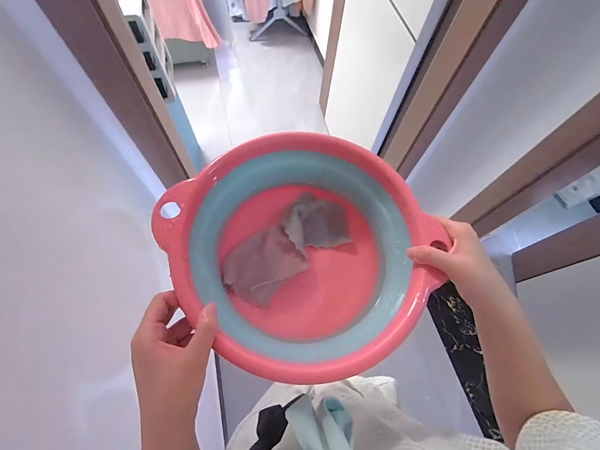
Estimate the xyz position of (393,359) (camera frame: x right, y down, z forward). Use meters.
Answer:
(0.181, 0.260, 0.539)

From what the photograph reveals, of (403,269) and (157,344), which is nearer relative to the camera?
(157,344)

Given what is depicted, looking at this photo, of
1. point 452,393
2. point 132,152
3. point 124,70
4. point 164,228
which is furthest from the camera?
point 132,152

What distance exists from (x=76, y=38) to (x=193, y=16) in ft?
5.536

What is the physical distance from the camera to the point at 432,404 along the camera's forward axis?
1.593 ft

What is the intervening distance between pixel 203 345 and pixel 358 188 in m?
0.253

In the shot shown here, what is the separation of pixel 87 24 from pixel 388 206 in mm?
557

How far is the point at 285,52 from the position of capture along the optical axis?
237.4cm

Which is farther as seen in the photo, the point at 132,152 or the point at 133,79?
the point at 132,152

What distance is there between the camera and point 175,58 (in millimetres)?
1904

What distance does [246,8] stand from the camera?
2.041 m

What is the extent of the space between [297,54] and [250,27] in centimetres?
43.4

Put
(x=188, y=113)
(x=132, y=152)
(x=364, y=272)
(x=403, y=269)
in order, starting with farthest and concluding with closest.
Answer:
(x=188, y=113) → (x=132, y=152) → (x=364, y=272) → (x=403, y=269)

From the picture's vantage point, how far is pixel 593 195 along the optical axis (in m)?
1.639

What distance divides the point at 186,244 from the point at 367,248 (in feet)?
0.722

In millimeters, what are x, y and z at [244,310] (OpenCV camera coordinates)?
(-63, 98, 323)

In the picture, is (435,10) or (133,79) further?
(435,10)

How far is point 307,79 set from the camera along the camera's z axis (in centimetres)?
250.2

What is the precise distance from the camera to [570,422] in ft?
0.848

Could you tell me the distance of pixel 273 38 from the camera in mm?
2300

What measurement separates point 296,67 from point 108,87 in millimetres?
2238

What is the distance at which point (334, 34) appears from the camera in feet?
4.843

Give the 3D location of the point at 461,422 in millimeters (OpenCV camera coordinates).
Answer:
(263, 320, 453)
